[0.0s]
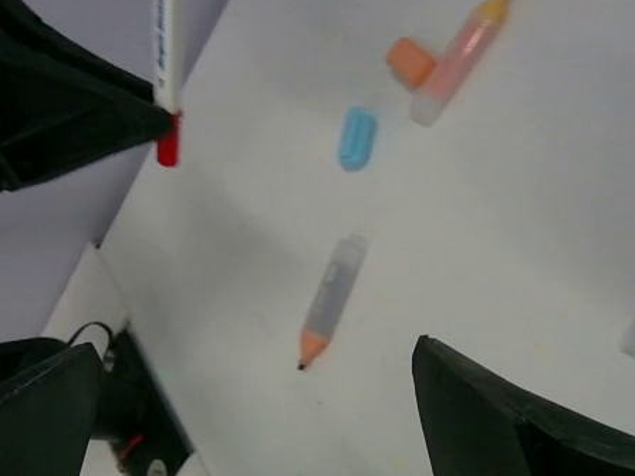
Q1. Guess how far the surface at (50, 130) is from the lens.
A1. About 0.262 metres.

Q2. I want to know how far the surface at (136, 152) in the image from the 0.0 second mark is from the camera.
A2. About 0.717 metres.

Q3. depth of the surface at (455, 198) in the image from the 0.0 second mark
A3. About 0.374 metres.

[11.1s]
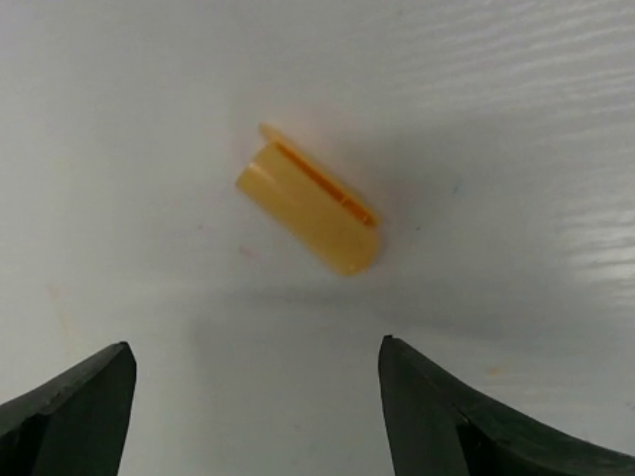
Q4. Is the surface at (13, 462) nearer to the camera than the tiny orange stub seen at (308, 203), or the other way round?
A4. The surface at (13, 462).

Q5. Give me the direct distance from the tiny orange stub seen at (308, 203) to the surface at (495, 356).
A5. About 0.071 metres.

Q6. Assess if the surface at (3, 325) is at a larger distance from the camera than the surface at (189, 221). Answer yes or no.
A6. Yes.

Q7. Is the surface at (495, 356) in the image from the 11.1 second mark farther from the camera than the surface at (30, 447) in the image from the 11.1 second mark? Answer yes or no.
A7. Yes.

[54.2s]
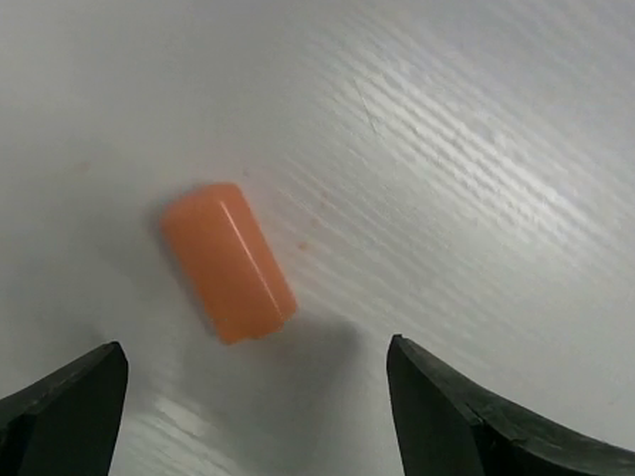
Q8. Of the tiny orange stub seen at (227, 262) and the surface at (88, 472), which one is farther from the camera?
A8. The tiny orange stub seen at (227, 262).

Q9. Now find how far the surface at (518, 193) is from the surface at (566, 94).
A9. About 0.030 metres.

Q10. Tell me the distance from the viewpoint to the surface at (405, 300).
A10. About 0.166 metres.

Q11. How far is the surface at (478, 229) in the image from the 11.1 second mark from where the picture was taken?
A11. About 0.154 metres.

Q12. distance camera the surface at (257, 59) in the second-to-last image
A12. About 0.151 metres.

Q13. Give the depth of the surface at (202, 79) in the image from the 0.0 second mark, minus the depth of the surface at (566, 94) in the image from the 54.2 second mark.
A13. 0.493 metres.

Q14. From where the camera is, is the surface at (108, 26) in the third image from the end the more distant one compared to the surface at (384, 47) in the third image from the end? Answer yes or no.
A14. Yes.

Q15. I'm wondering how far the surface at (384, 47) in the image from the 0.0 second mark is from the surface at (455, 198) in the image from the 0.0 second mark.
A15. About 0.159 metres.

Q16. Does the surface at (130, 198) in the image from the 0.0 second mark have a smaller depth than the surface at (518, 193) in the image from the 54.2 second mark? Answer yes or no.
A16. No.

